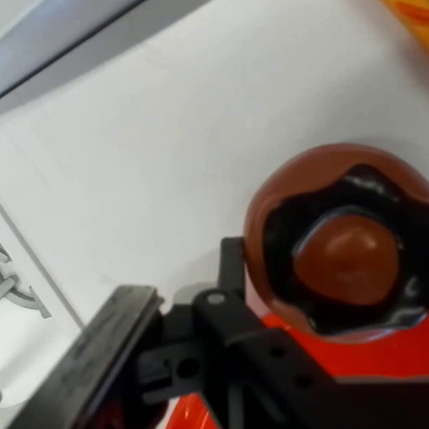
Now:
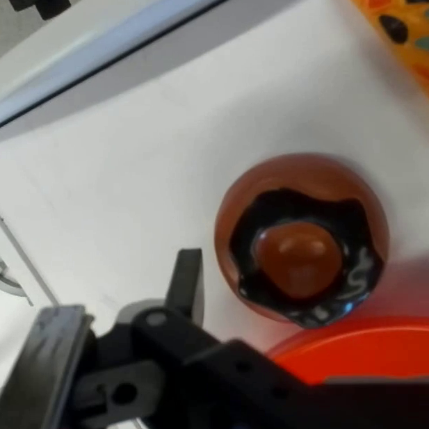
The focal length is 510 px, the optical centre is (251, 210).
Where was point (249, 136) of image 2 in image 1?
[239, 97]
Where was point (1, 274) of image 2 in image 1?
[13, 288]
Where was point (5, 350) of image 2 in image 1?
[20, 366]
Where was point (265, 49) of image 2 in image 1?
[250, 4]
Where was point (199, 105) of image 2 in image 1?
[187, 68]
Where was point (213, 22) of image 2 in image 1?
out of view
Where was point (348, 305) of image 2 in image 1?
moved
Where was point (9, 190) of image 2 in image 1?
[2, 169]
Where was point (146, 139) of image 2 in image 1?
[135, 107]
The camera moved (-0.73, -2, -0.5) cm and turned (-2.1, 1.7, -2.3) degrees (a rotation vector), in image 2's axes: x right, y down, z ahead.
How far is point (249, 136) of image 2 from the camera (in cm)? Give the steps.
In image 1: (239, 97)
Lens distortion: small
With the camera's turn undone = (239, 97) rotated by (2.1, -1.7, 2.3) degrees = (229, 76)
Disparity in y = 76 - 136 = -60 px
Pixels from centre = 76 - 210 = -134 px
Depth = (focal length · move down - pixels from centre · move ahead) / disparity = (510 · (-2) - (-134) · (-0.5)) / (-60) = (-1020 - 67) / (-60) = -1087 / (-60) = 18.1 cm
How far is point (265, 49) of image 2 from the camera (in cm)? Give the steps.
In image 1: (250, 4)
Lens distortion: small
With the camera's turn undone = (250, 4) rotated by (2.1, -1.7, 2.3) degrees = (244, -18)
Disparity in y = -18 - 49 = -67 px
Pixels from centre = -18 - 210 = -228 px
Depth = (focal length · move down - pixels from centre · move ahead) / disparity = (510 · (-2) - (-228) · (-0.5)) / (-67) = (-1020 - 114) / (-67) = -1134 / (-67) = 16.9 cm
